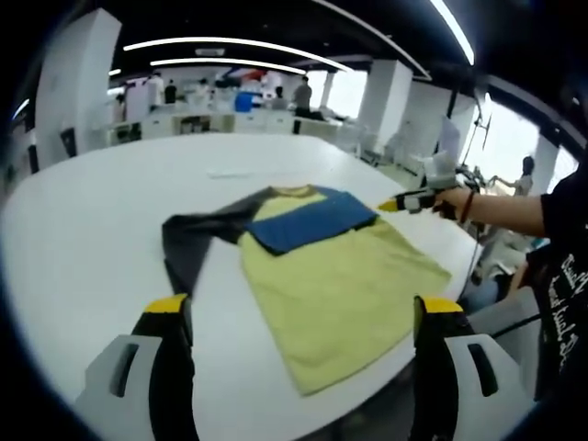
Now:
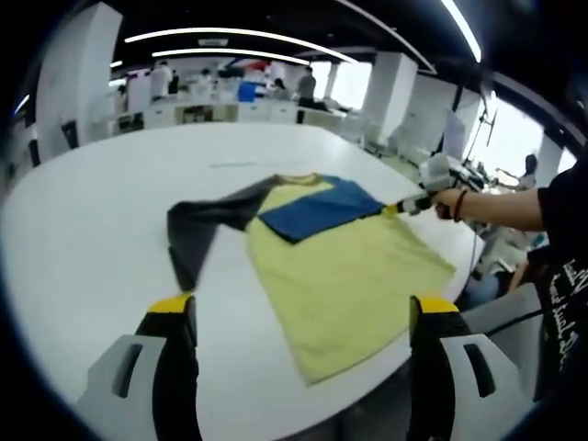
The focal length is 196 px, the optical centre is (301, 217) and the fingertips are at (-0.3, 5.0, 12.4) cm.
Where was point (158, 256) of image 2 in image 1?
[153, 267]
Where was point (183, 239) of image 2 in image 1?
[177, 251]
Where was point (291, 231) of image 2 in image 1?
[284, 243]
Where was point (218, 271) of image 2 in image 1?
[213, 284]
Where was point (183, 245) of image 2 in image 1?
[178, 257]
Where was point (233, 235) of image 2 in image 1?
[226, 248]
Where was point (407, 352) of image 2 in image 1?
[409, 354]
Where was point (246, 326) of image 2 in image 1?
[240, 337]
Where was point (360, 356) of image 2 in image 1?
[355, 367]
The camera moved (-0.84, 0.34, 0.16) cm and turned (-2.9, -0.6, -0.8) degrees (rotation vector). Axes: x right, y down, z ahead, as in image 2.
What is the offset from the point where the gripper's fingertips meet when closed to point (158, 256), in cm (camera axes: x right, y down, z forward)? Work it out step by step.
Match in image 1: (153, 267)
Lens distortion: too large to triangulate
Estimated depth ≈ 24.1 cm
Right of the camera ≈ -22.3 cm
Down from the camera ≈ 6.1 cm
Offset = (right, down, depth) - fingertips = (-22.3, 6.1, 24.1) - (-0.3, 5.0, 12.4) = (-22.0, 1.1, 11.7) cm
Would closing now pinch that exact spot? no
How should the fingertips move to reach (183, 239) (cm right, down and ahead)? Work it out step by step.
Match in image 1: (177, 251)
Lens distortion: too large to triangulate
Estimated depth ≈ 27.0 cm
Right of the camera ≈ -18.8 cm
Down from the camera ≈ 3.5 cm
Offset = (right, down, depth) - fingertips = (-18.8, 3.5, 27.0) - (-0.3, 5.0, 12.4) = (-18.5, -1.5, 14.6) cm
Would closing now pinch that exact spot? no
